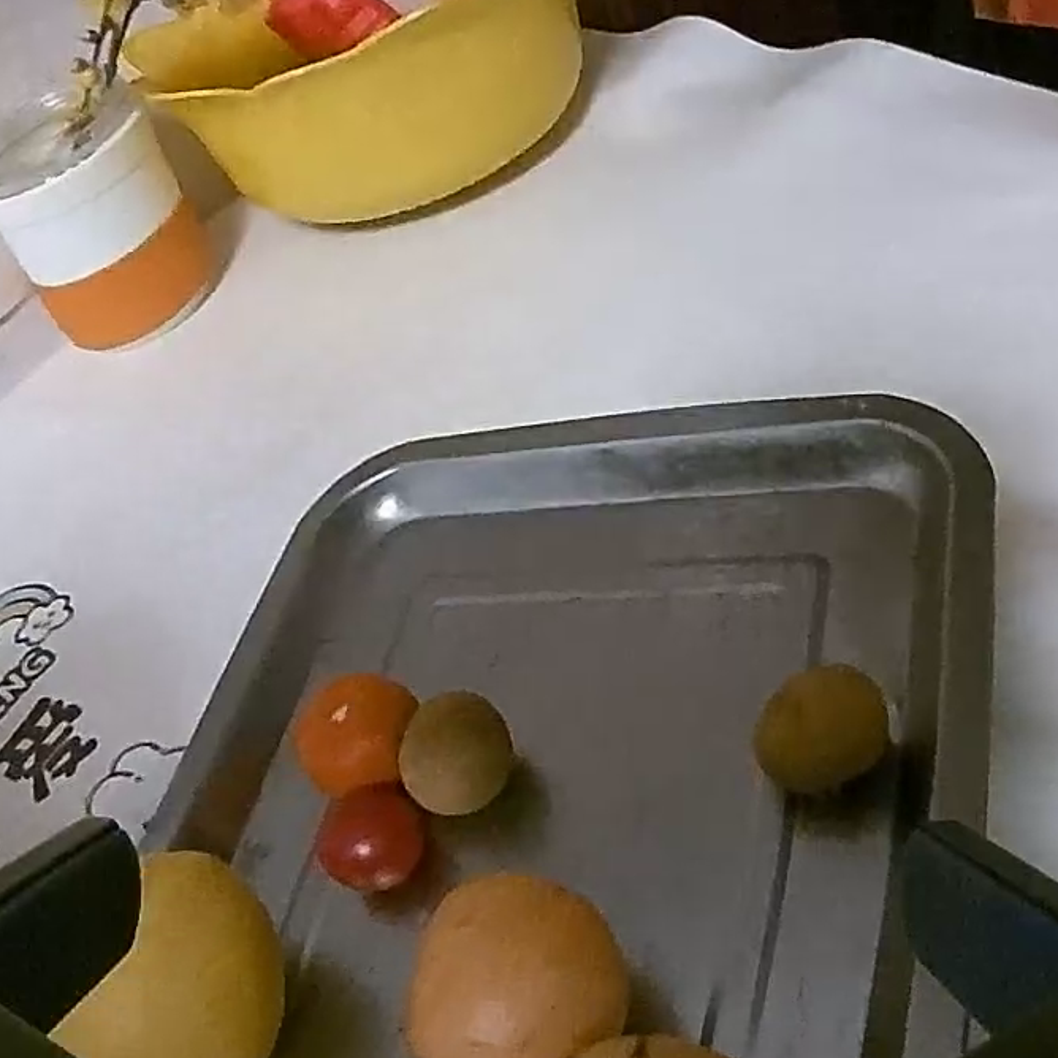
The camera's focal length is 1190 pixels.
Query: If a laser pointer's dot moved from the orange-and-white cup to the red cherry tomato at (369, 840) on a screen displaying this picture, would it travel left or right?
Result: right
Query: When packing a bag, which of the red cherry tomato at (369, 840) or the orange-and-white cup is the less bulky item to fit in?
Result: the red cherry tomato
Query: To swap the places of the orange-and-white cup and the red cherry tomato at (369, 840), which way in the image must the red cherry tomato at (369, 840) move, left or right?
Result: left
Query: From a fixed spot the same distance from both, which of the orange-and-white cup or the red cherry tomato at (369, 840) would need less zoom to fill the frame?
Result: the orange-and-white cup
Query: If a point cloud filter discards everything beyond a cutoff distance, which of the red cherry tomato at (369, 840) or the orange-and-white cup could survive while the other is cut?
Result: the red cherry tomato
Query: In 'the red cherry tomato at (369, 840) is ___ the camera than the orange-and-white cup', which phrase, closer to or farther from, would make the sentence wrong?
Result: farther from
